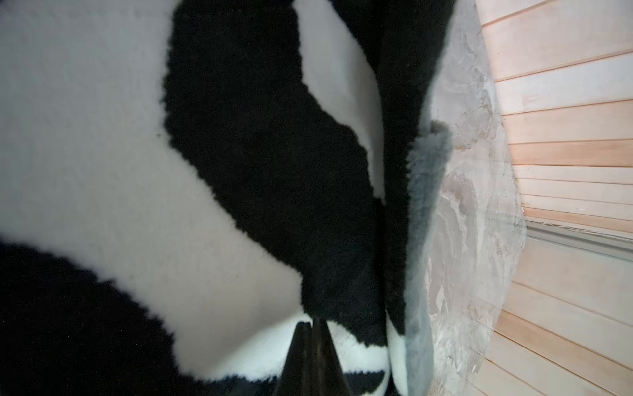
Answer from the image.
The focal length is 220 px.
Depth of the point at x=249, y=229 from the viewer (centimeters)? 9.1
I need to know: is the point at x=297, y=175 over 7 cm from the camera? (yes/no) Yes
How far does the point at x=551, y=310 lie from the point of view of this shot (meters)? 0.501
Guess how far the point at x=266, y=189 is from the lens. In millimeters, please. 91
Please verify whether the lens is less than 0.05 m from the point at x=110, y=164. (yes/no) No
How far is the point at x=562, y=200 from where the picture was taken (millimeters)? 432
